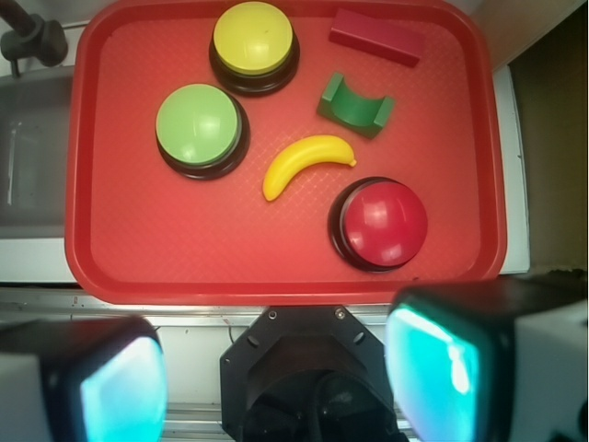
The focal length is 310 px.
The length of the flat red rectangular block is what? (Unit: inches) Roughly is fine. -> Around 4 inches long.
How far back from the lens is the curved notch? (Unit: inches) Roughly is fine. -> Close to 11 inches.
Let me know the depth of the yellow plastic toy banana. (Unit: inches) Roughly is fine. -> Somewhere near 11 inches.
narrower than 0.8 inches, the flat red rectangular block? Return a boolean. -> false
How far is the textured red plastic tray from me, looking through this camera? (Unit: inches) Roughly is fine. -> Its depth is about 11 inches.
